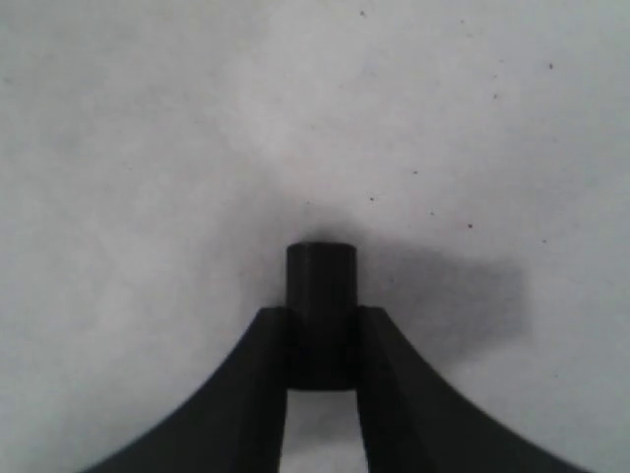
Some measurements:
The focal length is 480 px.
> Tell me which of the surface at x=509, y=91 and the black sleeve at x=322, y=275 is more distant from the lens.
the surface at x=509, y=91
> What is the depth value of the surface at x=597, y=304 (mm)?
141 mm
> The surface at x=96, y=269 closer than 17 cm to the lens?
yes
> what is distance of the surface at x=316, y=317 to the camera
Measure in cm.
11 cm
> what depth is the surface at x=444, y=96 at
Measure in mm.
137 mm
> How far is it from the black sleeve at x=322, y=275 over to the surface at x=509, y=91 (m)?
0.08 m
